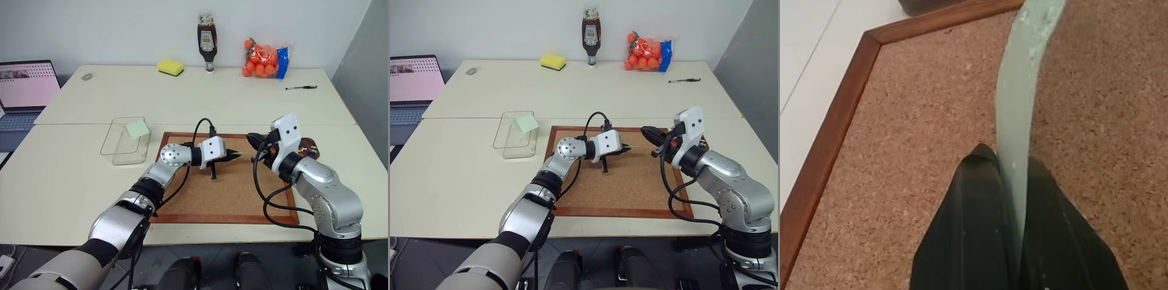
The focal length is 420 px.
Prompt: How far back from the lens is the point at (1149, 109) (centimetres)?
Response: 14.5 cm

Prompt: Give the 3D distance separating the point at (1149, 109) and the point at (1131, 265). I need it in centimetres.
Response: 5.6 cm

Prompt: How far would I have to move to get from the point at (1089, 178) to the point at (1129, 271) in a straight line (centimetres)?
Response: 3.2 cm

Prompt: Please tell me whether the point at (1163, 37) or the point at (1089, 178) is farther from the camera.
Response: the point at (1163, 37)

Prompt: Of the point at (914, 227) and the point at (1129, 271), is the latter farther from the camera? (Y/N)
Response: N

Prompt: the camera and the point at (831, 234) less than 10 cm apart? (Y/N)
Response: N

